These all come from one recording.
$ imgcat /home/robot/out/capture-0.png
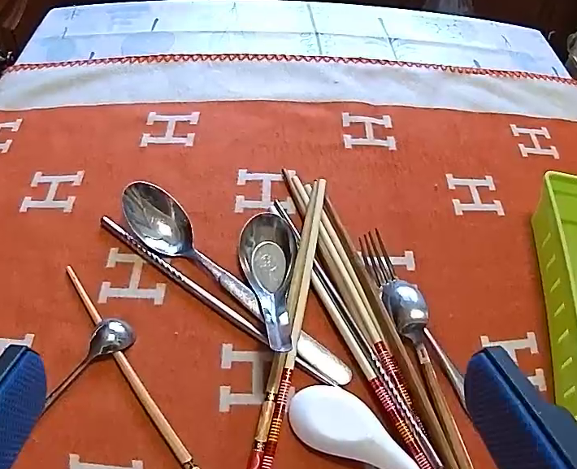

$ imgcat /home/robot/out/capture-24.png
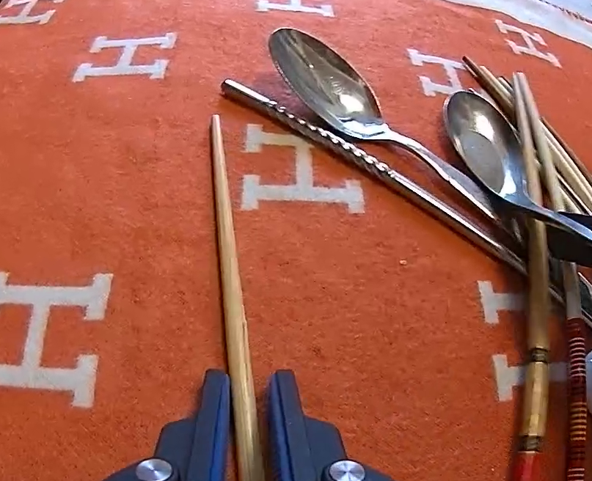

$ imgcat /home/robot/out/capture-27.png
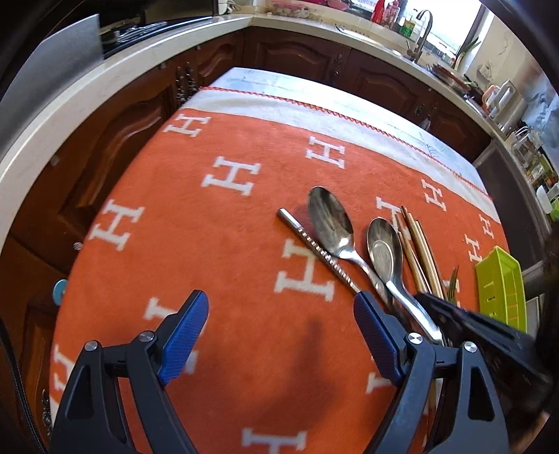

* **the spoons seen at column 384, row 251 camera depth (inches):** 7.0
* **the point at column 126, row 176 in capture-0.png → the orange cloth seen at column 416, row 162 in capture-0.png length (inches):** 9.6
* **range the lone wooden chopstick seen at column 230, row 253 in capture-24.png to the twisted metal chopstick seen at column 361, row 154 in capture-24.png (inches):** 2.7
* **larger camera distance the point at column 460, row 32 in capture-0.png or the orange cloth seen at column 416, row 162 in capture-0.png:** point at column 460, row 32 in capture-0.png
